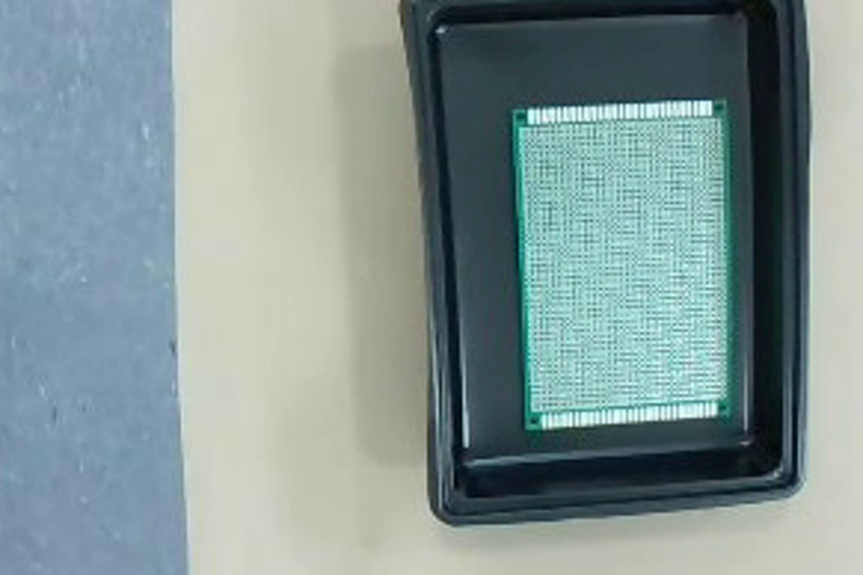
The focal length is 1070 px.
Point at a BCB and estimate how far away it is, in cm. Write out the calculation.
Position in the image: (618, 274)
Edges: (619, 105), (634, 422)
Size in the image = √((634 - 619)² + (422 - 105)²) = 317 px
Actual size ≈ 11.9 cm
Depth = focal length · actual size / size in the image = 1070 · 11.9 / 317 = 40.2 cm
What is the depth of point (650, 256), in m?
0.381
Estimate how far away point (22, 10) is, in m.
1.235
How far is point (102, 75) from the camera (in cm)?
124.6
